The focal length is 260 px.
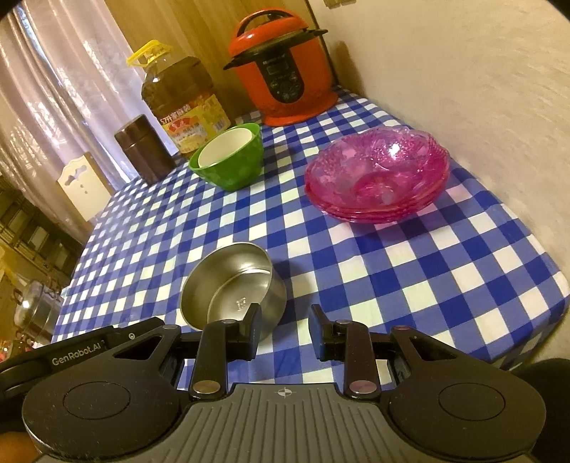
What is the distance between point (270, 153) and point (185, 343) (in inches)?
19.50

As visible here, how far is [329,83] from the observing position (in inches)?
21.68

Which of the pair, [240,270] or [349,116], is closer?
[240,270]

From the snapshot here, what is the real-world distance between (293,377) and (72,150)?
2.045 metres

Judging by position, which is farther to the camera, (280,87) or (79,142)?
(79,142)

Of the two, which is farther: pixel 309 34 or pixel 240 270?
pixel 309 34

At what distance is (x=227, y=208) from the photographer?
0.453m

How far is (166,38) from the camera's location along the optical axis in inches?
20.67

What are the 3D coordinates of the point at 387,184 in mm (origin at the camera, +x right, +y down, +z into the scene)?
(139, -83, 334)

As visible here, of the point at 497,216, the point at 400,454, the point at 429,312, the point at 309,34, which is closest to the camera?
the point at 400,454

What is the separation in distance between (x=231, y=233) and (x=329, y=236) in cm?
15.8

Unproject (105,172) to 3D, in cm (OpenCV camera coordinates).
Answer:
(-124.2, -51.3, 149.7)

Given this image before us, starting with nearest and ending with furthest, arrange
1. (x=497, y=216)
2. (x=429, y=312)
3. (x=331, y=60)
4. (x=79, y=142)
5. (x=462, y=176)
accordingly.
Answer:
(x=429, y=312) < (x=497, y=216) < (x=462, y=176) < (x=331, y=60) < (x=79, y=142)

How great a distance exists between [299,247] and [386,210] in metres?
0.124

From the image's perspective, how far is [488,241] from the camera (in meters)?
0.225

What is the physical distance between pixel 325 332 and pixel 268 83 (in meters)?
0.561

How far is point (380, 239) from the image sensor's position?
0.948 ft

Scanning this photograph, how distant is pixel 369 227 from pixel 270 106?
1.373ft

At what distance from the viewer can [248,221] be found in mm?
405

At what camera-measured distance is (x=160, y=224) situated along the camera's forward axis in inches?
20.29

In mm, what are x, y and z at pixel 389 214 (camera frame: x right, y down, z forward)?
(104, -30, 247)

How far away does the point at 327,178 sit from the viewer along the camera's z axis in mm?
347

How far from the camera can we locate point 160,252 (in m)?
0.449
